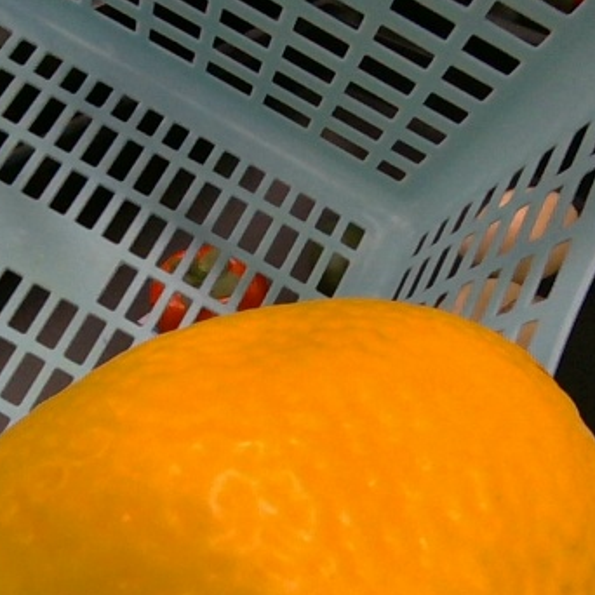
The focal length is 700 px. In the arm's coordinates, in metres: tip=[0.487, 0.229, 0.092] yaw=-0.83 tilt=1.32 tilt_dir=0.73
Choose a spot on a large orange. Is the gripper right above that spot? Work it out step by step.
Large orange: at (326, 536)
Going straight down, the gripper lands at: (279, 518)
Gap right in the image ≈ -0.002 m
Gap up in the image ≈ -0.027 m
Image right, in the arm's axes = (cos(yaw), sin(yaw)) = (cos(-0.83), sin(-0.83)) = (0.675, -0.738)
Image up, in the arm's axes = (-sin(yaw), cos(yaw)) = (0.738, 0.675)
Move = gap right · image right + gap up · image up = -0.002 · (0.675, -0.738) + (-0.027) · (0.738, 0.675) = (-0.021, -0.017) m
Target = tip + move = (0.487, 0.229) + (-0.021, -0.017) = (0.466, 0.212) m
Distance to move = √((-0.021)² + (-0.017)²) = 0.027 m
Lined up (within 0.02 m)? 0.027 ≥ 0.02, so no
